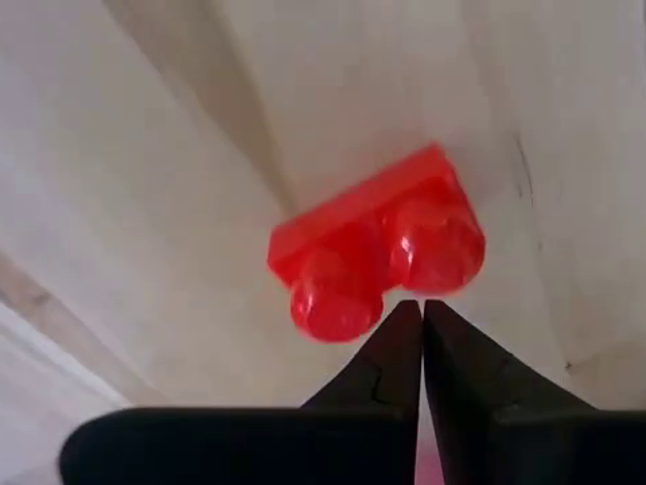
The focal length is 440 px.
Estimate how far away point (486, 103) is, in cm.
13.4
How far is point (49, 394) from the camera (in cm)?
17.5
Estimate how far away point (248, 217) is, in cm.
14.4
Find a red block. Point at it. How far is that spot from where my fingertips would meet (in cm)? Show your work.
Where the fingertips would meet: at (424, 322), depth ≈ 11.0 cm
Red block: at (390, 236), depth ≈ 12.4 cm
Ahead = object depth - fingertip depth = 12.4 - 11.0 = 1.4 cm
Right of the fingertips ≈ -0.8 cm
Down from the fingertips ≈ -2.2 cm
Total distance = √(ahead² + right² + down²) = √(1.4² + (-0.8)² + (-2.2)²) = 2.7 cm
